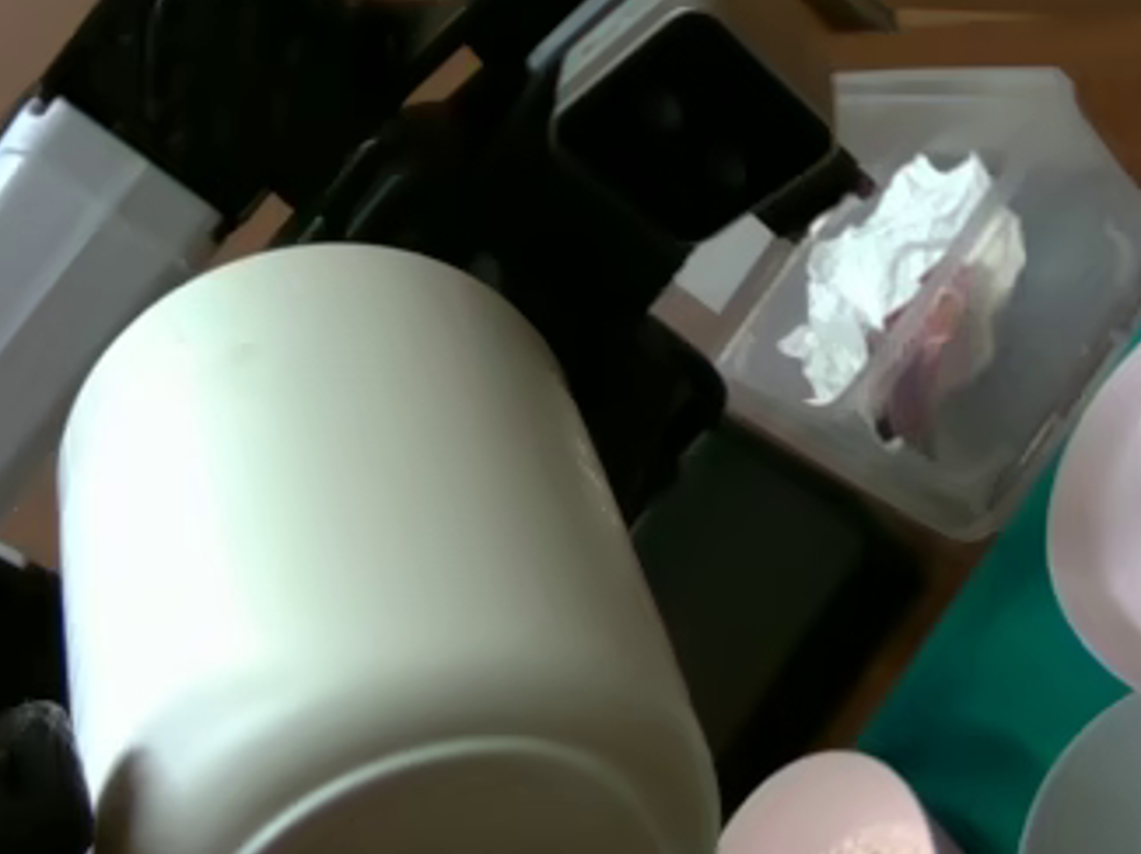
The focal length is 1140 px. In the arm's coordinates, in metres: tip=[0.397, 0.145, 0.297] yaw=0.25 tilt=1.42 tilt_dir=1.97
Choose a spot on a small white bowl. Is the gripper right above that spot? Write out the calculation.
Small white bowl: pixel (831, 796)
Spot straight below the gripper: below the image
Error right in the image ≈ -0.170 m
Error up in the image ≈ 0.197 m
Image right, in the arm's axes = (cos(yaw), sin(yaw)) = (cos(0.25), sin(0.25)) = (0.969, 0.247)
Image up, in the arm's axes = (-sin(yaw), cos(yaw)) = (-0.247, 0.969)
Move = error right × image right + error up × image up = -0.170 × (0.969, 0.247) + 0.197 × (-0.247, 0.969) = (-0.213, 0.149) m
Goal = tip + move = (0.397, 0.145) + (-0.213, 0.149) = (0.184, 0.294) m
Length of the move = √((-0.213)² + 0.149²) = 0.260 m
Lined up (within 0.02 m)? 0.260 ≥ 0.02, so no
